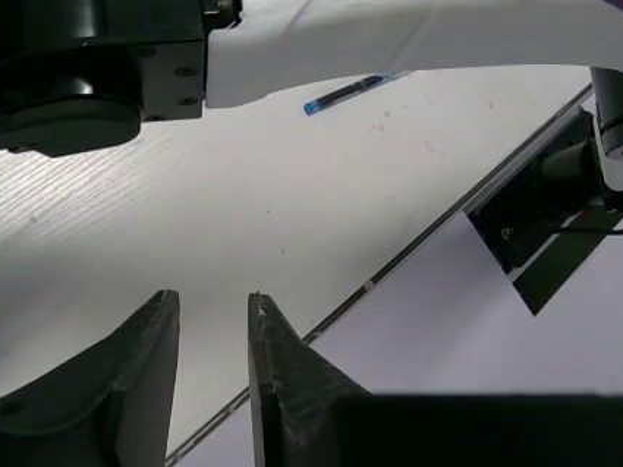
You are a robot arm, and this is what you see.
> State whether the blue pen appears left or right of the gripper.
right
> how far do the fingers have to go forward to get to the blue pen
A rough figure will do.
0.34m
